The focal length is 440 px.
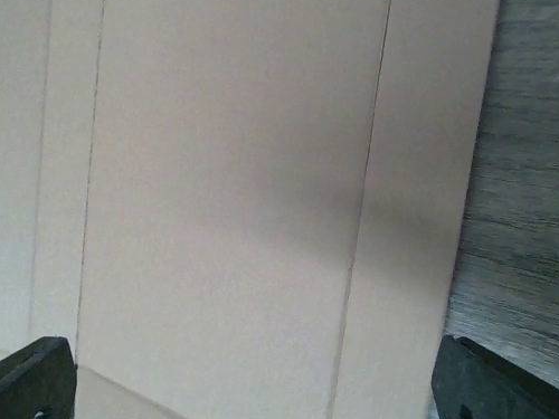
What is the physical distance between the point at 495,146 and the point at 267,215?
0.076 metres

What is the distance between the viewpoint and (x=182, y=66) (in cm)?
17.6

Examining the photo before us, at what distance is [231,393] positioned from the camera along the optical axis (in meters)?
0.171

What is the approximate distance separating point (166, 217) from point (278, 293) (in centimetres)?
6.0

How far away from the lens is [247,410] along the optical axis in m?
0.168

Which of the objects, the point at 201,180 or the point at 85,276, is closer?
the point at 201,180

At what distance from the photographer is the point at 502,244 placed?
12.6 cm

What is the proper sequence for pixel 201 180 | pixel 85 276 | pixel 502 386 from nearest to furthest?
1. pixel 502 386
2. pixel 201 180
3. pixel 85 276

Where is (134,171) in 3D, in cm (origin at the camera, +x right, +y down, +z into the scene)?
(-6.5, -1.7, 19.0)

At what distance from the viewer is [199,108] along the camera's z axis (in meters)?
0.173

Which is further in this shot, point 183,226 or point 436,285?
point 183,226

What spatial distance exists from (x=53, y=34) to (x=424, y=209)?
7.36 inches

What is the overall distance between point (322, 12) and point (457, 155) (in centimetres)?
6.5

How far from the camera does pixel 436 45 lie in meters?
0.131

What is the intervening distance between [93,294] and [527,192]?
0.593 feet

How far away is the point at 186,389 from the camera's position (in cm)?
18.3

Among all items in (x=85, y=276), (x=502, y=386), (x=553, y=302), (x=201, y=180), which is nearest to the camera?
(x=502, y=386)

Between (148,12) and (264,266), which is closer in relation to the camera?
(264,266)

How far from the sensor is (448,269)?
0.434 ft

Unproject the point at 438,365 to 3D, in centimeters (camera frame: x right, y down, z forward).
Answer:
(3.5, 3.5, 10.0)

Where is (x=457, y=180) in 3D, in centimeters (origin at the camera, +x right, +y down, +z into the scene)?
(5.1, -0.8, 13.0)

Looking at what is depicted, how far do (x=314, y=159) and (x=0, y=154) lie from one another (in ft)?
0.549

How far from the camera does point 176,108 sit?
0.585 ft
